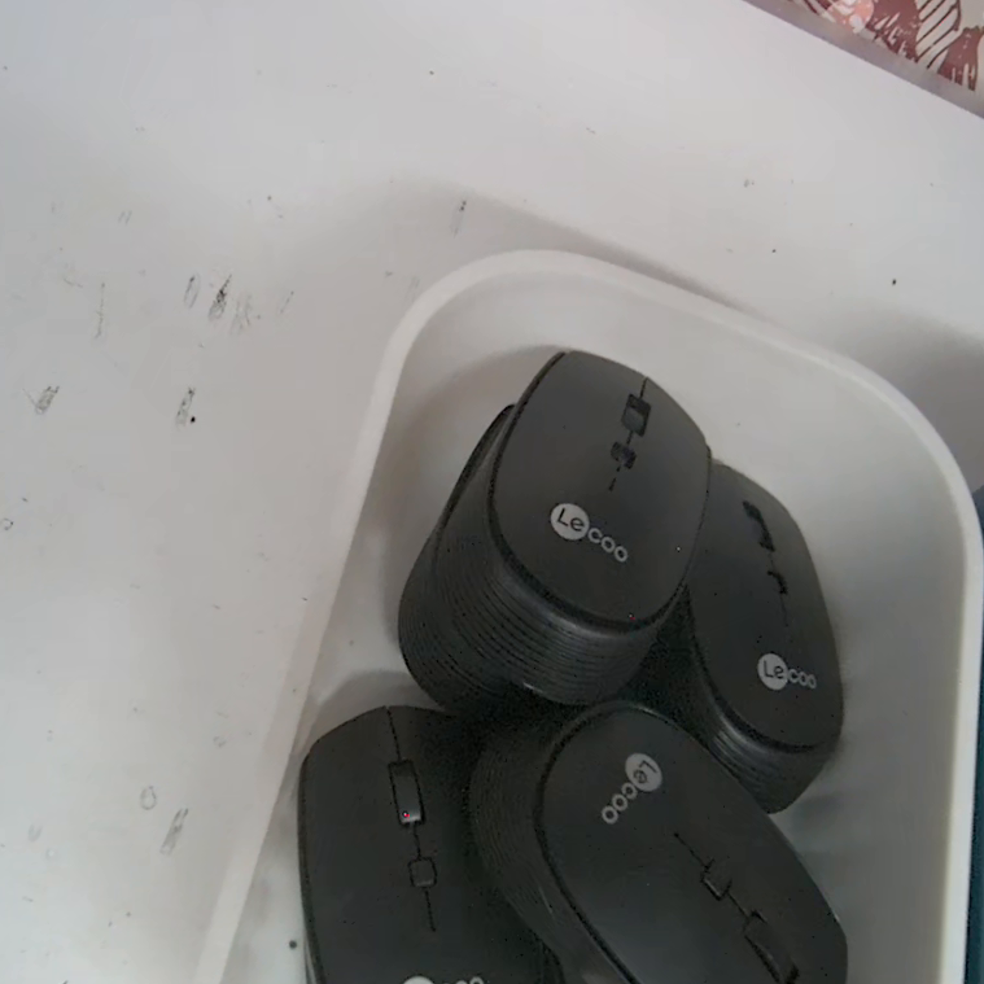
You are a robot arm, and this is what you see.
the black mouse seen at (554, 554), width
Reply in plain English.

The estimated width of the black mouse seen at (554, 554) is 6 cm.

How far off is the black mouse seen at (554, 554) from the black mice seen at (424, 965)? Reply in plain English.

The distance from the black mice seen at (424, 965) to the black mouse seen at (554, 554) is 10 cm.

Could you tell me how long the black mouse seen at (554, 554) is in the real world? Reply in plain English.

In the real world, the longest dimension of the black mouse seen at (554, 554) is about 10 cm.

